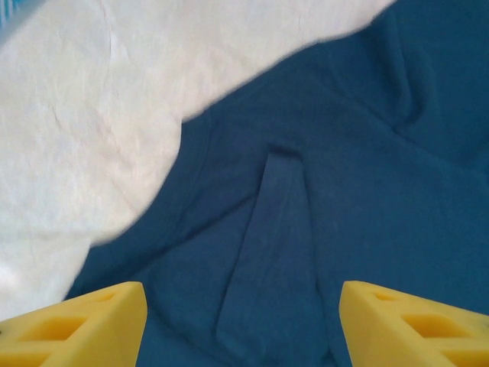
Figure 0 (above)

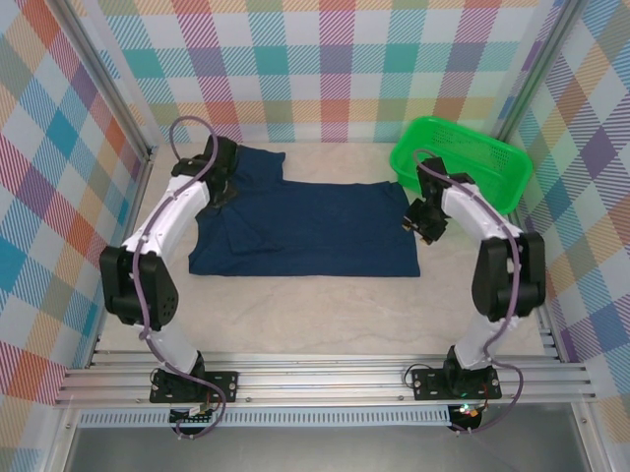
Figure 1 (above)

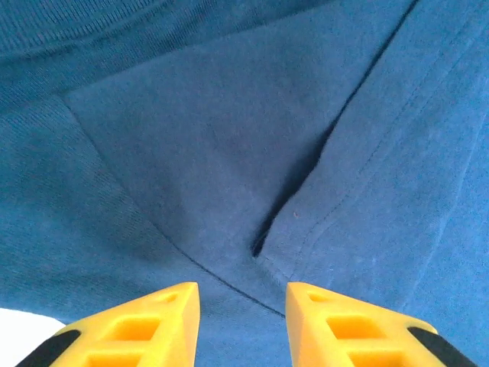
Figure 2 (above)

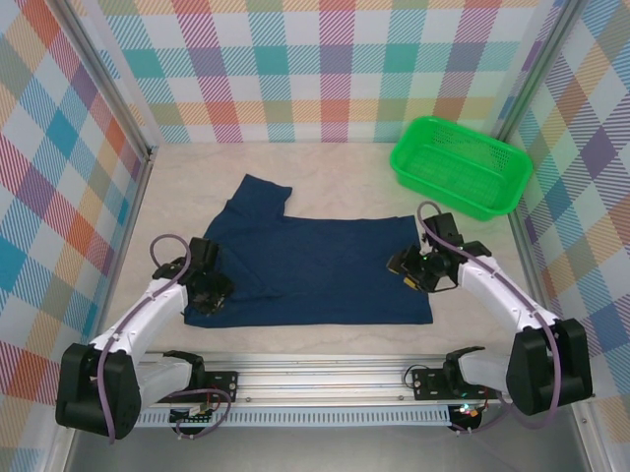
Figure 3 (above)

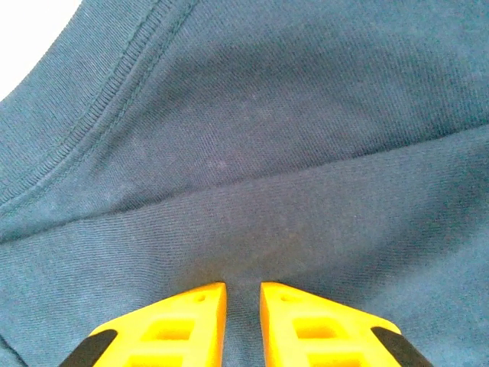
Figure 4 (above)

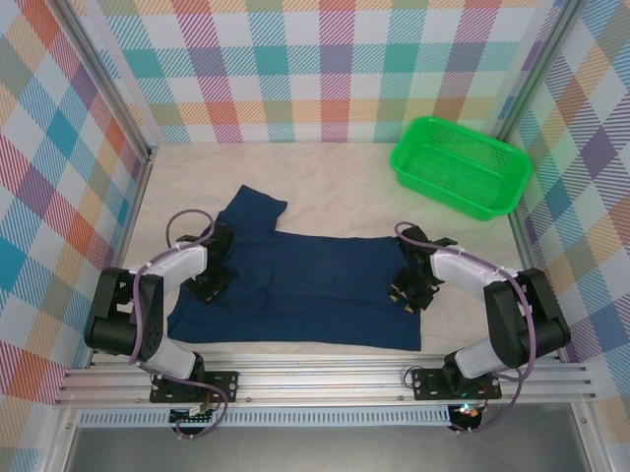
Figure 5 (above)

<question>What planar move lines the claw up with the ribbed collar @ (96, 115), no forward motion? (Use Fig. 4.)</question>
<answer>Left: 40 mm and up: 53 mm</answer>
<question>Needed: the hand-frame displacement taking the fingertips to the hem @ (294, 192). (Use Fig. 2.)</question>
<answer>Right: 22 mm, up: 15 mm and forward: 42 mm</answer>
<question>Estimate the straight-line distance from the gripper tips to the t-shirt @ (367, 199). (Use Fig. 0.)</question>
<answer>~205 mm</answer>
